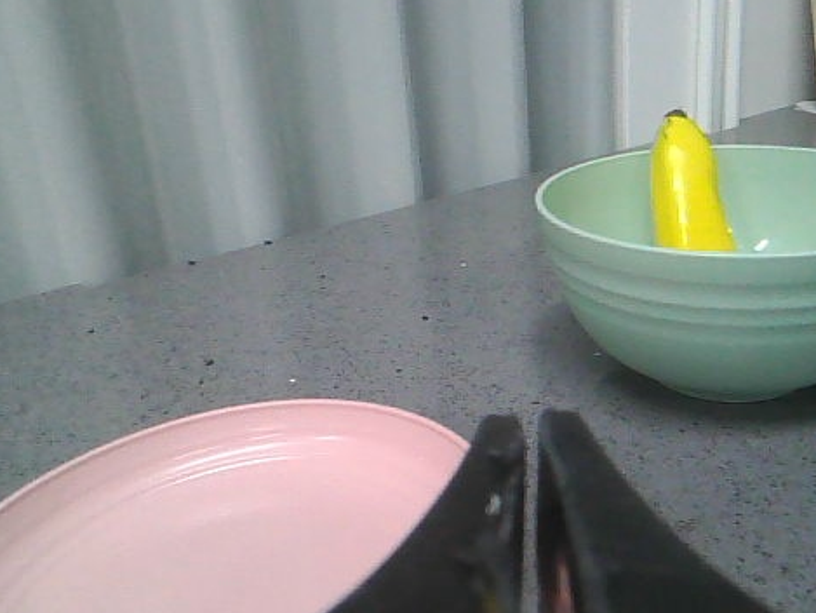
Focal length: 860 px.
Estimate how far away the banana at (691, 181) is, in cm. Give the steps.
Actual size ~ 3.5 cm
Edge pixels: (652, 185), (716, 179)
Apparent size = sqrt((716 - 652)**2 + (185 - 179)**2) = 64 px
Depth = focal length * actual size / apparent size = 860 * 3.5 / 64 = 47.0 cm
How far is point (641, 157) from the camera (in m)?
0.506
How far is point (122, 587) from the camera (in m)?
0.317
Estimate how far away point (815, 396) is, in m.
0.430
